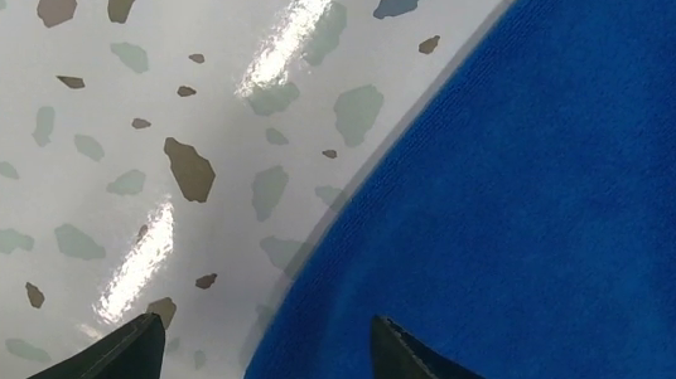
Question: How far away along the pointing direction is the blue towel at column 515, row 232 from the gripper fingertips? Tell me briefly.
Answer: The blue towel at column 515, row 232 is 43 mm ahead.

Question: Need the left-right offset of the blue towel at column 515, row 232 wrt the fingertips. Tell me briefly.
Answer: 92 mm to the right.

